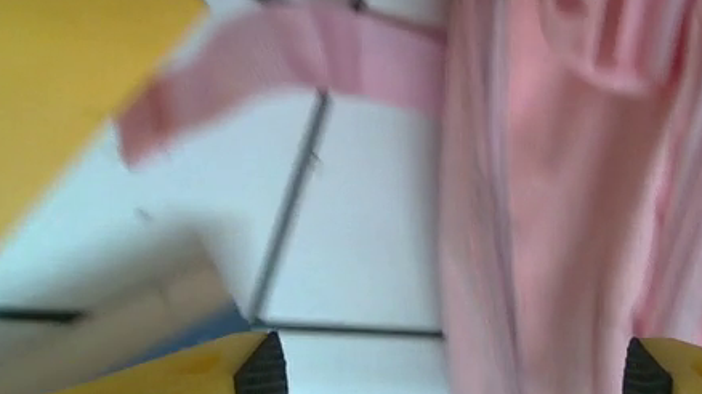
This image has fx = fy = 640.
If this photo were printed across a two-page spread, which page would the backpack seen at column 576, row 229 be on, left or right? -> right
Turn the picture a full 360 degrees. Is the pink buckle seen at column 614, row 13 now to the right or left of the yellow book seen at column 31, row 21? -> right
To help someone find the pink buckle seen at column 614, row 13, should I tell them to look left of the loose strap seen at column 287, row 61 in the image? -> no
In an image editor, if I drag the loose strap seen at column 287, row 61 horizontally until it overlaps the gripper, which direction, right or left, do I drag? -> right
From the camera's view, which way should the gripper move to reach the yellow book seen at column 31, row 21: left or right? -> left
